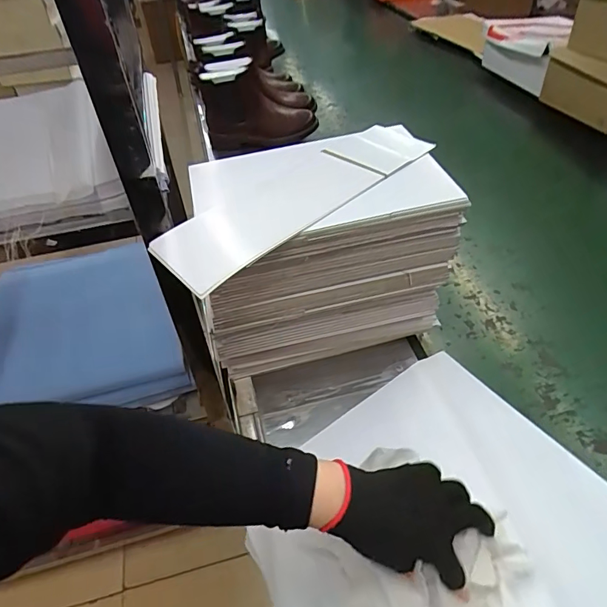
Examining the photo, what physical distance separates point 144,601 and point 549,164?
46.16 inches

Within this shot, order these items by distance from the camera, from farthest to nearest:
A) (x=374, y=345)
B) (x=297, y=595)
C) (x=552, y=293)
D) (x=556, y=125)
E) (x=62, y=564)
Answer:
(x=556, y=125), (x=552, y=293), (x=374, y=345), (x=62, y=564), (x=297, y=595)

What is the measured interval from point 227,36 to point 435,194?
3.177ft

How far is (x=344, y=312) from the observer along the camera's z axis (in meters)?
0.57

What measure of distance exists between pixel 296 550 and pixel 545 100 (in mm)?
1277

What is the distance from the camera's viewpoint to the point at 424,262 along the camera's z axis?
54.2 centimetres

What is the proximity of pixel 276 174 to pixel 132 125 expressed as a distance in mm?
178

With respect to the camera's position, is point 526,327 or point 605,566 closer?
point 605,566

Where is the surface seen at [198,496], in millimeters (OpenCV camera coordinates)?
(-80, 147, 341)

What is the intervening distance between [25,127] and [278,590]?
0.76 metres

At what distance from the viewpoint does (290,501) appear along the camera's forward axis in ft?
1.17

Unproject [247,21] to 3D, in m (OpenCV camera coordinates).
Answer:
(-0.182, -0.912, 1.444)

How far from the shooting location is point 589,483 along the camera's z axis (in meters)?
0.52

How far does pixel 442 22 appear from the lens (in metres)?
1.94

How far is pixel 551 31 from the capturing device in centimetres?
128.5

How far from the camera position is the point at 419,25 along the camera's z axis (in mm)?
1812

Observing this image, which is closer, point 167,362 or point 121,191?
point 121,191

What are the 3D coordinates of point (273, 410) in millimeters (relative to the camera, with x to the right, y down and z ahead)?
(-40, 141, 590)

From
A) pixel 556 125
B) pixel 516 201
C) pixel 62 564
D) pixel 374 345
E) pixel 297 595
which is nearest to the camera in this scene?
pixel 297 595

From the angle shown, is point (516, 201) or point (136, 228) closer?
point (136, 228)

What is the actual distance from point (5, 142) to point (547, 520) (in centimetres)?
93.4

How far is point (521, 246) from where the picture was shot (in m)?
0.86

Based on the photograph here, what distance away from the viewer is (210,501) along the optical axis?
0.34m
